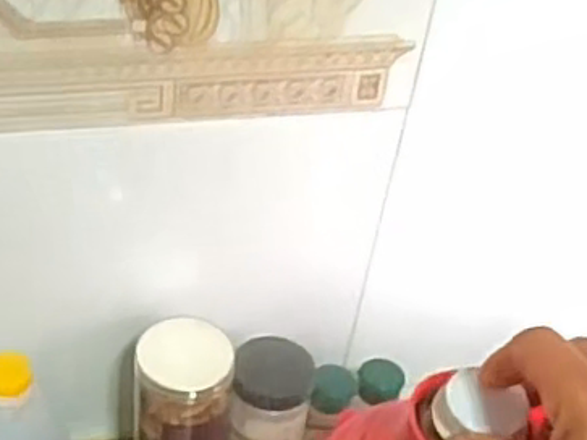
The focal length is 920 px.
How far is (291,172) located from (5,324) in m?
0.29

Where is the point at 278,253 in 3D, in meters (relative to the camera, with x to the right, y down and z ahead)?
(-0.015, 0.030, 0.811)

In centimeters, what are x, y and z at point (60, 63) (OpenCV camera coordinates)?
(-14.7, -9.8, 56.9)

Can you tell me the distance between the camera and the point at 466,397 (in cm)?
45.0

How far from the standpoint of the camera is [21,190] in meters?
0.78

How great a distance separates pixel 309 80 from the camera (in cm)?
61.6

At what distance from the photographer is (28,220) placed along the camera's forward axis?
2.590ft

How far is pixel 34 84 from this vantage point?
1.895 ft

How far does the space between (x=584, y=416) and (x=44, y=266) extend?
539 mm

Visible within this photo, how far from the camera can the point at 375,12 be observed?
0.59m

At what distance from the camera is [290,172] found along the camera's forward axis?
2.624ft

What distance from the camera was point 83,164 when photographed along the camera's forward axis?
791mm

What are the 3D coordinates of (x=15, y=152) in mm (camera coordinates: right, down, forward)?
(-241, -59, 776)

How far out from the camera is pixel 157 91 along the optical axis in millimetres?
592
